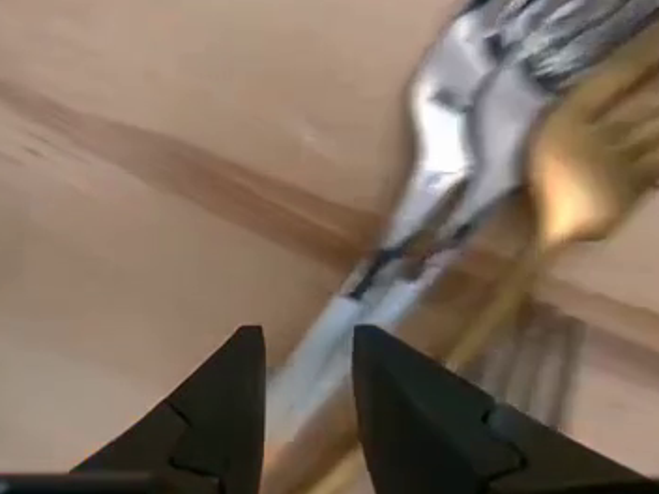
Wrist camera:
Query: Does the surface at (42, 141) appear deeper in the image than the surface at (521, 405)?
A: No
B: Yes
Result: A
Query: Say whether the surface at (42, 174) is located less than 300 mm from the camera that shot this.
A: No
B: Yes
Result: B
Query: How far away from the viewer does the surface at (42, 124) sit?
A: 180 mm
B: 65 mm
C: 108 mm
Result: C
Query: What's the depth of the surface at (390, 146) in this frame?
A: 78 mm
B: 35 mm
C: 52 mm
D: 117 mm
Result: D
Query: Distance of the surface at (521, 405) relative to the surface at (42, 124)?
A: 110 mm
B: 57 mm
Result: A
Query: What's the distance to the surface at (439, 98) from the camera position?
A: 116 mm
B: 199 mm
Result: A
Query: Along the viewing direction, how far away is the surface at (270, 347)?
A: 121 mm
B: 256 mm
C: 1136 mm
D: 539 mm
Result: A
